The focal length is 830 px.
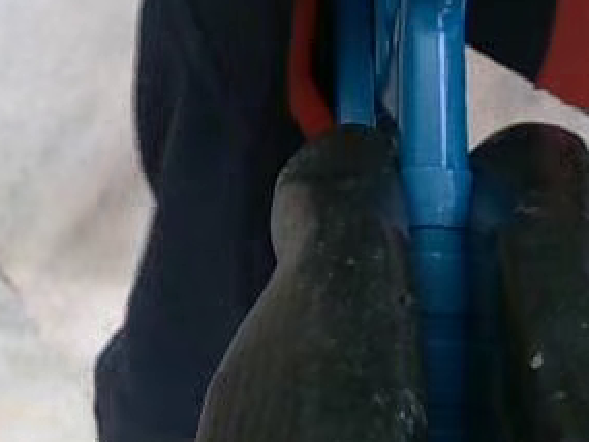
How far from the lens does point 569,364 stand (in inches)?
2.38

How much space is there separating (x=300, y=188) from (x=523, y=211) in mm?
23

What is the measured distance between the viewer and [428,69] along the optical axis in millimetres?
92

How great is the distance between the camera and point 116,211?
0.836m

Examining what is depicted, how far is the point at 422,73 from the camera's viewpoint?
0.092 meters

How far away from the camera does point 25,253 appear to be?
2.675 feet

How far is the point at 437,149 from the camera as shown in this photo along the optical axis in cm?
9.1

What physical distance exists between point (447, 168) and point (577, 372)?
0.114ft

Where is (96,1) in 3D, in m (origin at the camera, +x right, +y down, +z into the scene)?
(-0.217, -0.242, 0.914)

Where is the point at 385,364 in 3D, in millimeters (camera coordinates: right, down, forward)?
(7, 10, 61)

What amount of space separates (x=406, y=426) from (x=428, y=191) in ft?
0.118

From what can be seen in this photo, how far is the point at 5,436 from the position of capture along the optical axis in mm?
757

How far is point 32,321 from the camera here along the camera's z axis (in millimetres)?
793

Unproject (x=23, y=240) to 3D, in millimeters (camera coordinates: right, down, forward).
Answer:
(-257, 17, 819)

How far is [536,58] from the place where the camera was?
4.91 inches
